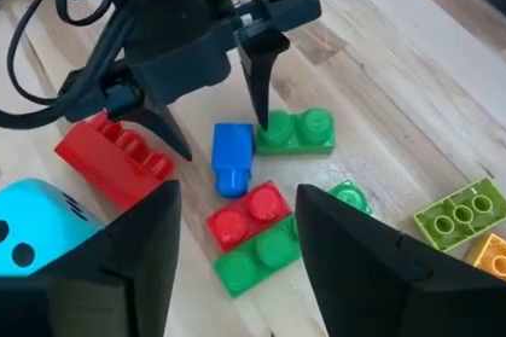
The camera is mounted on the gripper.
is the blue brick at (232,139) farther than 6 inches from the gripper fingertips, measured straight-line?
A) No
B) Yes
B
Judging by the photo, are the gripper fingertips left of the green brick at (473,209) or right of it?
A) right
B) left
B
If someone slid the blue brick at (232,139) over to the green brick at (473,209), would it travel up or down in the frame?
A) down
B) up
A
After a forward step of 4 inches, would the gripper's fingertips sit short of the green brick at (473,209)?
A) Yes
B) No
A
